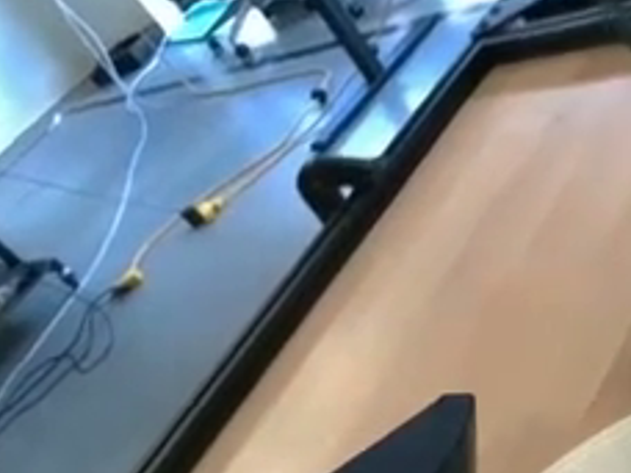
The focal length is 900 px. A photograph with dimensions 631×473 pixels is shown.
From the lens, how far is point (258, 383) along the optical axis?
22.85 inches

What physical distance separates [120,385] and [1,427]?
0.569m

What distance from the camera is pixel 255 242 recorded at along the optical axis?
3249mm

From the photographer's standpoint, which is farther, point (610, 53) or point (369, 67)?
point (369, 67)

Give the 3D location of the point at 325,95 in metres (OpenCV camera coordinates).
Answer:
(0.059, -0.605, 4.001)

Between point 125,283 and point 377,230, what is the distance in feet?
9.994

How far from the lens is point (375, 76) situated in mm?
3757

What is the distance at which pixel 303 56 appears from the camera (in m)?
4.580

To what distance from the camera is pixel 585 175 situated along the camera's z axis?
532mm

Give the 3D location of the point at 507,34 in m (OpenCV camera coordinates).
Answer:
(0.155, -0.164, 0.719)

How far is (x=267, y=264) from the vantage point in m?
3.070

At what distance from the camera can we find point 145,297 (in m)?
3.432

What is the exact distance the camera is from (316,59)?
441.3 cm

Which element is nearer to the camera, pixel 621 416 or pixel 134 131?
pixel 621 416

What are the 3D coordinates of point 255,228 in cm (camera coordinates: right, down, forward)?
(-19.4, -2.6, 333.2)

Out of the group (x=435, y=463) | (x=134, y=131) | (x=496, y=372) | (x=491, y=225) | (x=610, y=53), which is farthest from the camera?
(x=134, y=131)

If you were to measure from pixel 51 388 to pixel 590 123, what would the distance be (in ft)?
9.796

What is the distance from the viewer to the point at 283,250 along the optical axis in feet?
10.085

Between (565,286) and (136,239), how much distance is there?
3548 mm

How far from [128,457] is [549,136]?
2244 millimetres

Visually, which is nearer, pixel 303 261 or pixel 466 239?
pixel 466 239

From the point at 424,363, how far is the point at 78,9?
5.518m

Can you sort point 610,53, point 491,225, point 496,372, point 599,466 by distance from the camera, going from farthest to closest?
point 610,53 > point 491,225 > point 496,372 > point 599,466
